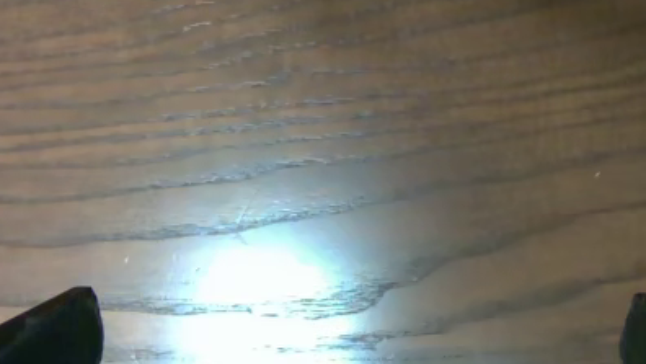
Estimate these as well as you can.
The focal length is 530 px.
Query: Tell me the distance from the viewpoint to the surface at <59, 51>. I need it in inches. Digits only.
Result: 7.0
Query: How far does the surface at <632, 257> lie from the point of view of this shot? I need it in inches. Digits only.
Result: 6.7
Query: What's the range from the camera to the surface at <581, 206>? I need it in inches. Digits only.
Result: 6.6
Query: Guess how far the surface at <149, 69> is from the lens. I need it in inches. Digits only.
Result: 6.9
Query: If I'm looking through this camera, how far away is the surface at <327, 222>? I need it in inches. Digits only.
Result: 7.2
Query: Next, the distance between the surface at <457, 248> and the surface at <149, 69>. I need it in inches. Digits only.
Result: 4.7
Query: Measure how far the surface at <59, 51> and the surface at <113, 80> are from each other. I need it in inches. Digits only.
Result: 0.8
